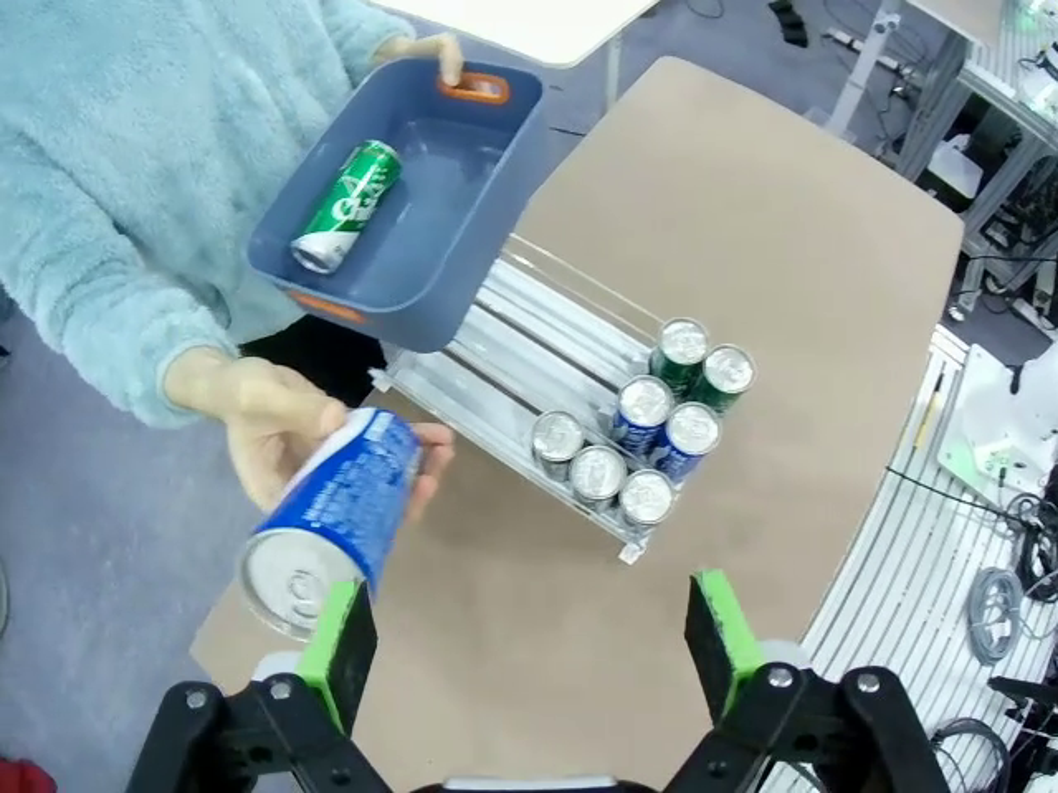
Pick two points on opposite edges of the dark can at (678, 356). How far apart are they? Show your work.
Actual size ≈ 4.8 cm
Edges: (655, 347), (700, 365)
Size in pixels = √((700 - 655)² + (365 - 347)²) = 48 px
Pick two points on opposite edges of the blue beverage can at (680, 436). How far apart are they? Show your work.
Actual size ≈ 4.9 cm
Edges: (666, 423), (703, 458)
Size in pixels = √((703 - 666)² + (458 - 423)²) = 51 px
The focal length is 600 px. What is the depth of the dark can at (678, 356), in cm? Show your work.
Distance from the camera = focal length · actual size / size in pixels = 600 · 4.8 / 48 = 60.0 cm
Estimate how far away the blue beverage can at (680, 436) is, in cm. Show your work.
Distance from the camera = focal length · actual size / size in pixels = 600 · 4.9 / 51 = 57.6 cm
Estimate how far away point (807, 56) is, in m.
2.13
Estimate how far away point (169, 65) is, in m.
0.42
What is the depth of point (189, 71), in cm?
44.2
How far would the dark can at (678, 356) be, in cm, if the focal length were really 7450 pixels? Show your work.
Distance from the camera = focal length · actual size / size in pixels = 7450 · 4.8 / 48 = 745.0 cm
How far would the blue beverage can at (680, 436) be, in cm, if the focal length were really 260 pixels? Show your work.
Distance from the camera = focal length · actual size / size in pixels = 260 · 4.9 / 51 = 25.0 cm
